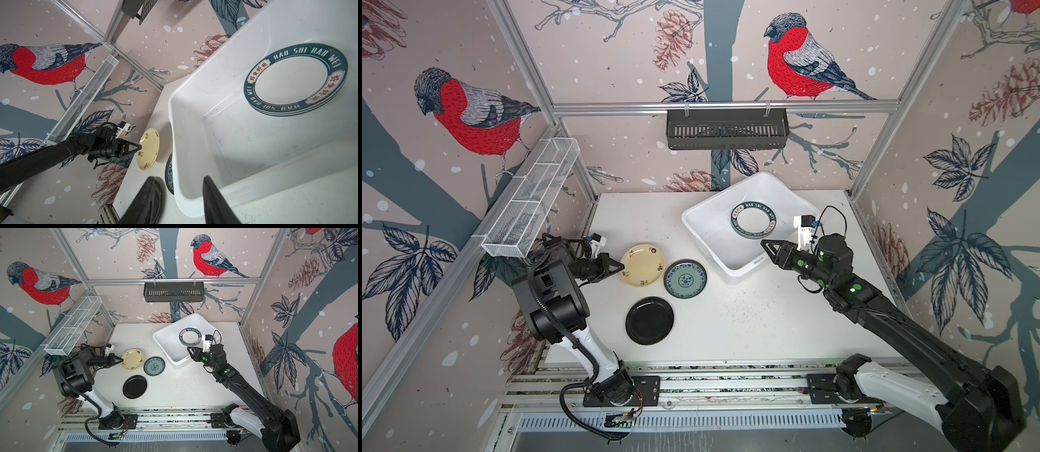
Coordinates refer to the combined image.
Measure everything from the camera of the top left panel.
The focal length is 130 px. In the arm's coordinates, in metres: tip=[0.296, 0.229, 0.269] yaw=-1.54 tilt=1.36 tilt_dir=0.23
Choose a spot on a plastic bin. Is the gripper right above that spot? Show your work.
Plastic bin: pixel (241, 151)
Spot straight below the gripper: (240, 207)
Gap right in the picture ~ -0.006 m
Gap up in the picture ~ 0.127 m
Picture right, in the arm's axes = (cos(yaw), sin(yaw)) = (cos(-1.54), sin(-1.54)) = (0.031, -1.000)
Picture up, in the arm's axes = (-sin(yaw), cos(yaw)) = (1.000, 0.031)
Move = gap right * picture right + gap up * picture up = -0.006 * (0.031, -1.000) + 0.127 * (1.000, 0.031) = (0.127, 0.010) m
Goal = tip + move = (0.296, 0.229) + (0.127, 0.010) = (0.423, 0.239) m
Distance to move = sqrt(0.127**2 + 0.010**2) = 0.127 m
Lined up (within 0.02 m)? 0.127 >= 0.02, so no
